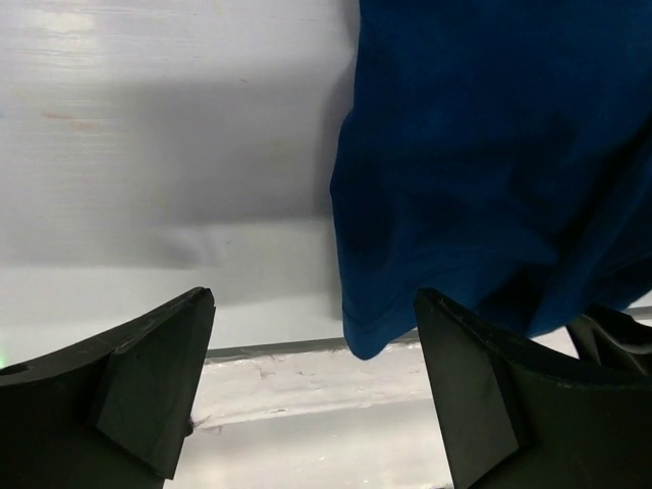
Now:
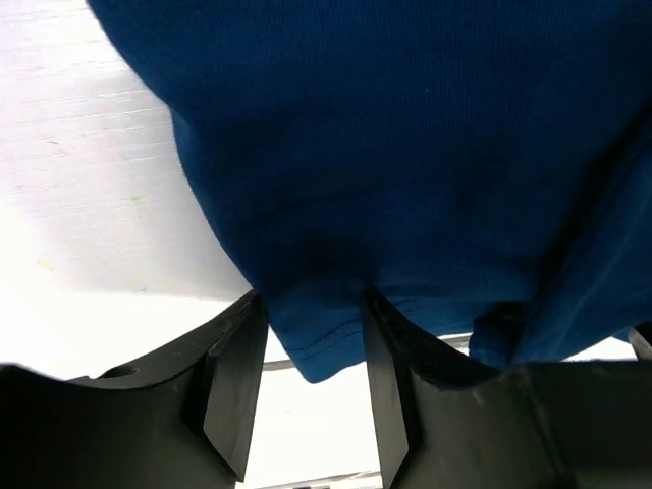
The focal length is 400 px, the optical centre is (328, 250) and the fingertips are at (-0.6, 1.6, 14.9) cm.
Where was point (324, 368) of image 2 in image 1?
[374, 343]
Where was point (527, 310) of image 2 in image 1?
[544, 277]
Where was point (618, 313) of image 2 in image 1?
[597, 286]
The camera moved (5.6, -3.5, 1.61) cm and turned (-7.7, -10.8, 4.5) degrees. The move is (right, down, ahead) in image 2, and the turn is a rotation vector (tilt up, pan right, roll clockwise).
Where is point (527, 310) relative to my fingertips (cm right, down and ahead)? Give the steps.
Match in image 1: (544, 277)
Lens distortion: small
Corrected for the turn = (544, 277) rotated by (7.7, 10.8, -4.5) degrees = (654, 200)
Disparity in x = 654 − 527 = 127 px
Pixels from centre = 654 − 328 = 326 px
Depth = (focal length × move right − pixels from centre × move ahead) / disparity = (400 × 5.6 − 326 × 1.61) / 127 = (2240 − 524.86) / 127 = 1715.14 / 127 = 13.5 cm
Right of the camera = (x − centre x) × depth / focal length = (527 − 328) × 13.5 / 400 = 6.7 cm
Down from the camera = (y − centre y) × depth / focal length = (310 − 250) × 13.5 / 400 = 2.0 cm
Offset = (right, down, depth) − fingertips = (6.7, 2.0, 13.5) − (-0.6, 1.6, 14.9) = (7.3, 0.4, -1.4) cm
Between the fingers? no
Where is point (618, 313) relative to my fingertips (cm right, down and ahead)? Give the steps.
Match in image 1: (597, 286)
Lens distortion: small
Corrected for the turn = (597, 286) rotated by (7.7, 10.8, -4.5) degrees = (724, 205)
Disparity in y = 205 − 313 = -108 px
Pixels from centre = 205 − 250 = -45 px
Depth = (focal length × move down − pixels from centre × move ahead) / disparity = (400 × (-3.5) − (-45) × 1.61) / (-108) = (-1400 − (-72.45)) / (-108) = -1327.55 / (-108) = 12.3 cm
Right of the camera ≈ 9.1 cm
Down from the camera ≈ 2.0 cm
Offset = (right, down, depth) − fingertips = (9.1, 2.0, 12.3) − (-0.6, 1.6, 14.9) = (9.7, 0.4, -2.6) cm
Between the fingers? no
